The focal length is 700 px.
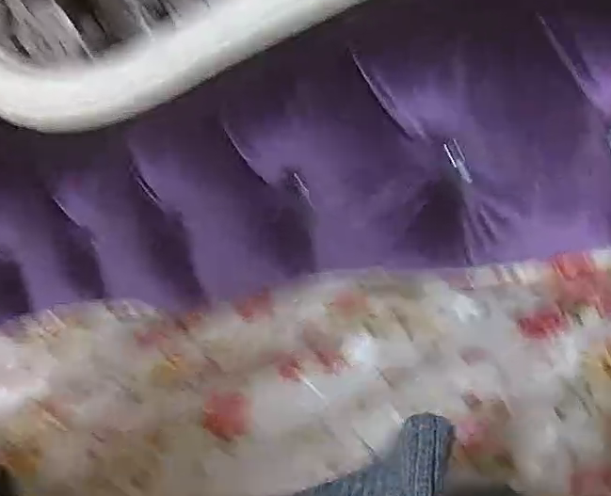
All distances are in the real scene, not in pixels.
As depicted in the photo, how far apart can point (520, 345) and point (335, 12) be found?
0.206m

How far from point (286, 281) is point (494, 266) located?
134 millimetres

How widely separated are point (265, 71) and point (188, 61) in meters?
0.075

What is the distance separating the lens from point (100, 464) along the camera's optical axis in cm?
32.2

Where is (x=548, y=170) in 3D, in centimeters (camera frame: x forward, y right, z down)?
(32.1, 11.4, -3.9)

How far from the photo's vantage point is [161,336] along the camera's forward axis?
1.411 ft

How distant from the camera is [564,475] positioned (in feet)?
0.674

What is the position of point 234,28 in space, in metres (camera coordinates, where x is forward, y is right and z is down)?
(0.419, -0.046, -0.135)

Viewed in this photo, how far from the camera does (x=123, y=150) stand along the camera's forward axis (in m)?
0.479

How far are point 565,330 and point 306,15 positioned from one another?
228 mm

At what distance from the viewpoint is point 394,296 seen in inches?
13.56

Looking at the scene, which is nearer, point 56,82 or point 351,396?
point 351,396

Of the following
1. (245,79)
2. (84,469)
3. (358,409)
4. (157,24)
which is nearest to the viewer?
(358,409)

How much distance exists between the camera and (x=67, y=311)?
0.551 meters

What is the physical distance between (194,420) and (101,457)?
5.6 cm

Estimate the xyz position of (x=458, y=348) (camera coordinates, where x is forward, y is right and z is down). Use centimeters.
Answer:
(29.5, 6.6, 4.3)

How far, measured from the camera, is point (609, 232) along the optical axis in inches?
12.44

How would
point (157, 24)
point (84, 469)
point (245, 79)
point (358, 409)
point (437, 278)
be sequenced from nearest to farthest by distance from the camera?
point (358, 409) < point (84, 469) < point (437, 278) < point (245, 79) < point (157, 24)

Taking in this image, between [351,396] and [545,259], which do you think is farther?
[545,259]

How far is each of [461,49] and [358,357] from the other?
155 millimetres

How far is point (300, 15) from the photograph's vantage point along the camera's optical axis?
15.33 inches

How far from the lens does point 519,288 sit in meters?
0.324

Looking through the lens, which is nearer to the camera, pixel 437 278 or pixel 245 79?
pixel 437 278
